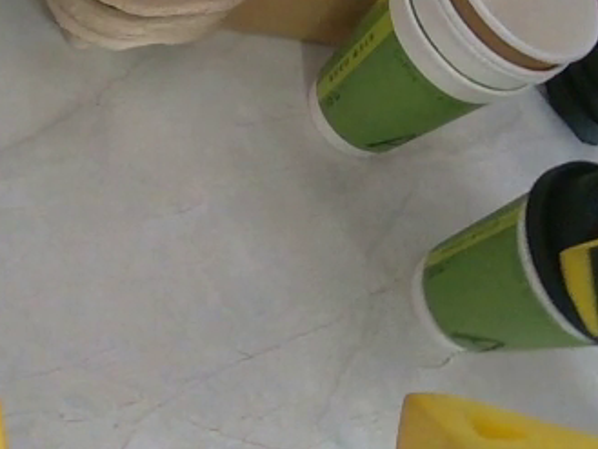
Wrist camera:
front-most of the surface at [591, 309], the surface at [128, 175]: The surface at [591, 309].
measured depth of the surface at [582, 8]: 0.35 metres.
camera depth of the surface at [466, 40]: 0.33 metres.
range to the surface at [478, 93]: 0.35 metres.
depth at the surface at [588, 168]: 0.36 metres.
the surface at [40, 308] z distance from camera: 0.31 metres.
line length the surface at [591, 309] to the surface at [128, 175]: 0.22 metres.
